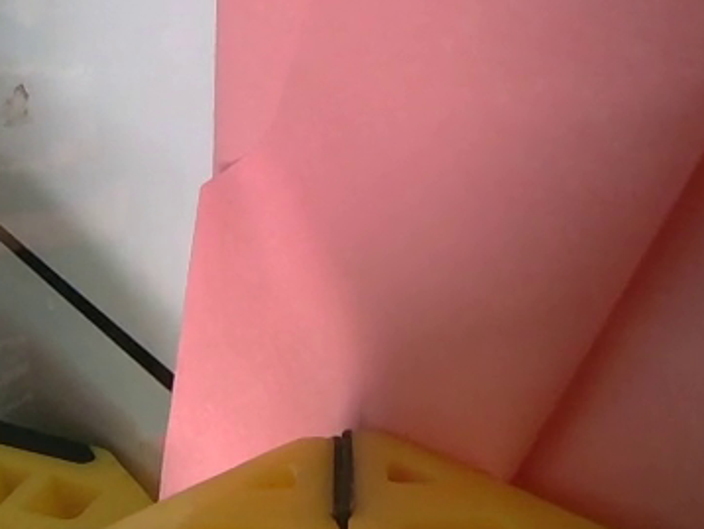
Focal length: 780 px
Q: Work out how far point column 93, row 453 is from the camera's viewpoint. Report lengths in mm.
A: 144
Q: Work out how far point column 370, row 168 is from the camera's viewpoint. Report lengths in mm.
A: 82
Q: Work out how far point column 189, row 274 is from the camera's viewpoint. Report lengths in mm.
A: 112
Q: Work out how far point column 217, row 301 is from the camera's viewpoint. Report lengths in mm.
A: 107
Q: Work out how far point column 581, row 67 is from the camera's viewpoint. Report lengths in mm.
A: 64
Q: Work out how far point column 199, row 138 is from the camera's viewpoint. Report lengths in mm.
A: 104
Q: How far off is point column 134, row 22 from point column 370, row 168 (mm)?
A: 49
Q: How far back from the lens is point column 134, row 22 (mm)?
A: 108
